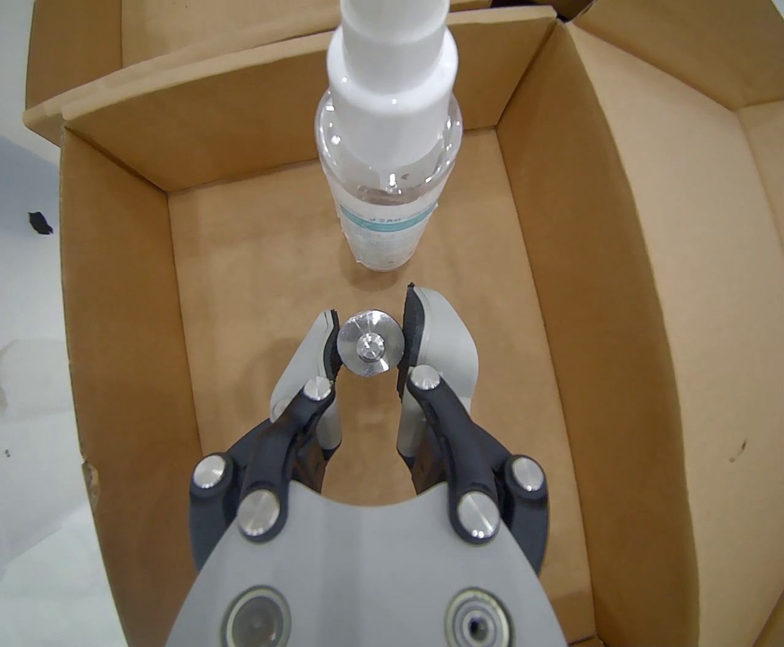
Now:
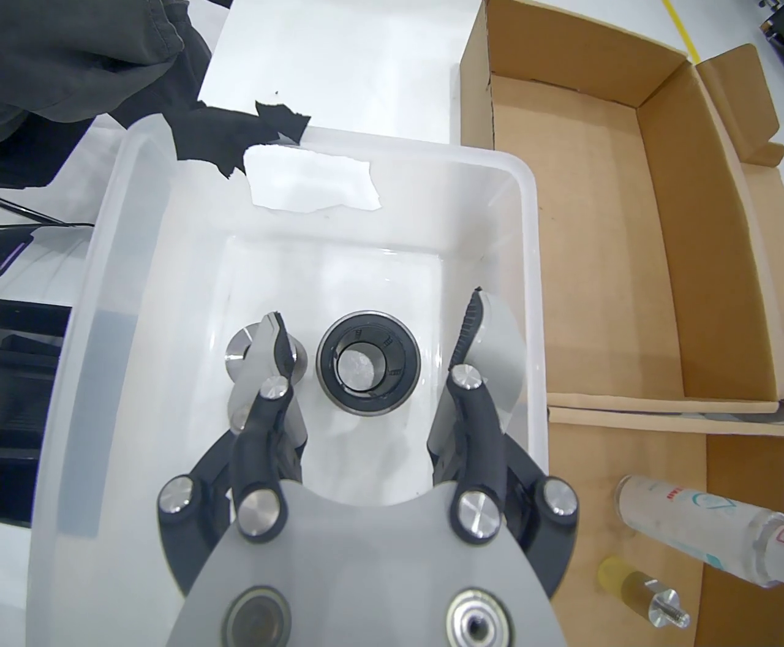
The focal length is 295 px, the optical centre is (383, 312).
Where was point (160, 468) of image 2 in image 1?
out of view
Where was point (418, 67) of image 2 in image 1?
out of view
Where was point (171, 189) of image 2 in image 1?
out of view
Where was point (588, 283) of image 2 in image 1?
[276, 11]
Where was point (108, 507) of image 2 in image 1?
out of view
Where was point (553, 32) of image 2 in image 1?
out of view
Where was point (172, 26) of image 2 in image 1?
out of view
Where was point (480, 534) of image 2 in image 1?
on the gripper
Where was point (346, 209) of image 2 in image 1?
out of view
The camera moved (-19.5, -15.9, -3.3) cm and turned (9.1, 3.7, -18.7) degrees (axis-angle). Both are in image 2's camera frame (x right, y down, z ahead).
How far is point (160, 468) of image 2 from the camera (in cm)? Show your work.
In image 1: out of view, so can't triangulate
Depth ~ 18.5 cm
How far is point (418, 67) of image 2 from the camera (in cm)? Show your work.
In image 1: out of view, so can't triangulate
Depth ~ 27.9 cm
